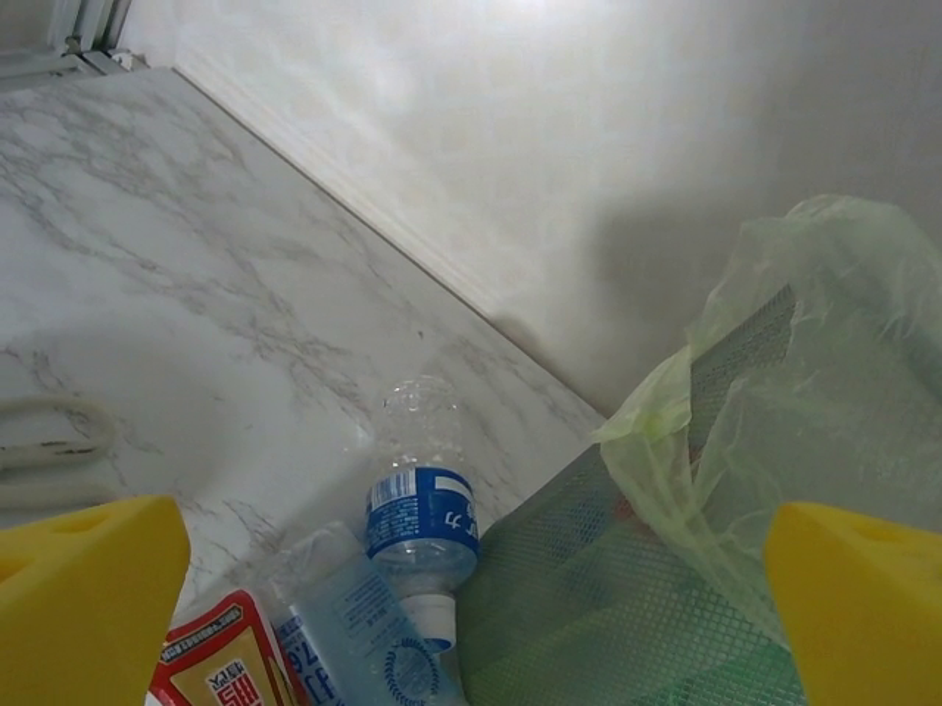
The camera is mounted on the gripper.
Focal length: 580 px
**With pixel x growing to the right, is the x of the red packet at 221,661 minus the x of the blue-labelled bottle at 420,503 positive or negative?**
Negative

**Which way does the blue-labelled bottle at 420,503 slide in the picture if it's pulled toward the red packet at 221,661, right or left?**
Left

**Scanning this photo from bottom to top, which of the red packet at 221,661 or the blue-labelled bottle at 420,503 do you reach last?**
The blue-labelled bottle

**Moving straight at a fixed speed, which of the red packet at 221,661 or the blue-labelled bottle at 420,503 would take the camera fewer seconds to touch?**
The red packet

